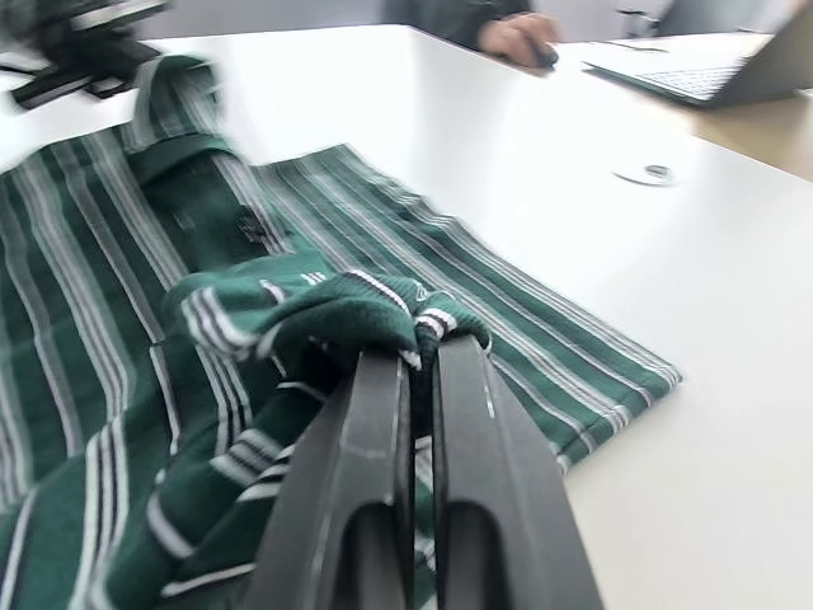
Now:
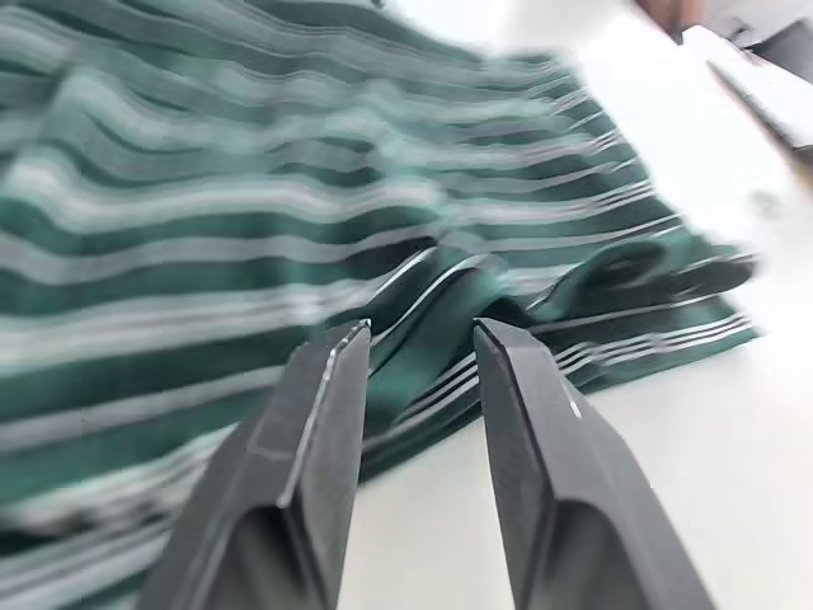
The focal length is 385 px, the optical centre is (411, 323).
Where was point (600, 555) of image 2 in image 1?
on the gripper
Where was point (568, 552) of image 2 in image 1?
on the gripper
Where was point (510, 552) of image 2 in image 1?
on the gripper
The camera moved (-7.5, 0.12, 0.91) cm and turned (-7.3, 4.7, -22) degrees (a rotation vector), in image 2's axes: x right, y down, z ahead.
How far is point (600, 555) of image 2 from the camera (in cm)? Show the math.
Same point in image 1: it moves with the camera, so can't triangulate
Depth ≈ 5.4 cm
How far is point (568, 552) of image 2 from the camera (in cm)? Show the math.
Same point in image 1: it moves with the camera, so can't triangulate
Depth ≈ 5.8 cm
